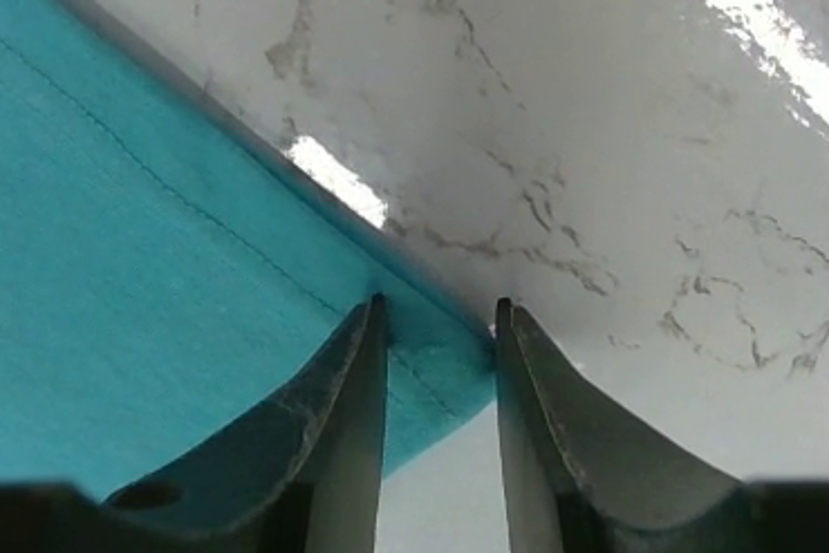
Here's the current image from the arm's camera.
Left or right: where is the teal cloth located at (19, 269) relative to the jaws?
left

